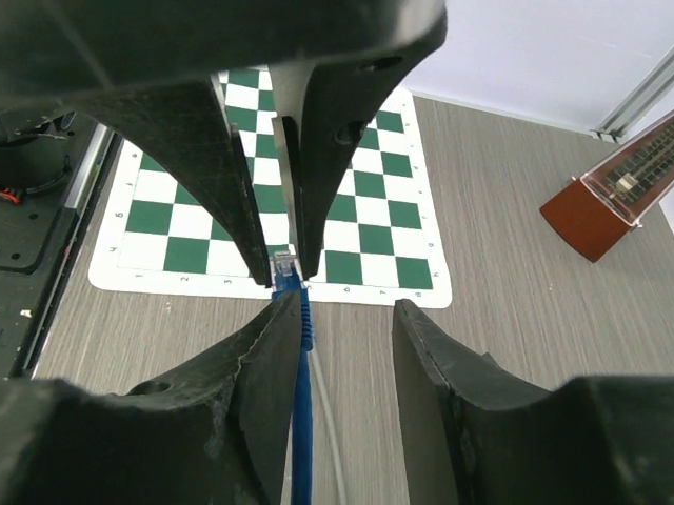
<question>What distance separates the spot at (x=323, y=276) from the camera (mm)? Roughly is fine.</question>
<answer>Roughly 439 millimeters from the viewpoint.</answer>
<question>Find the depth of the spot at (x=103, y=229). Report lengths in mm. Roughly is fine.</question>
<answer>About 411 millimeters.</answer>
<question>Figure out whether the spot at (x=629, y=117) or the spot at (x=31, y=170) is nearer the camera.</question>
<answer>The spot at (x=31, y=170) is nearer the lens.</answer>
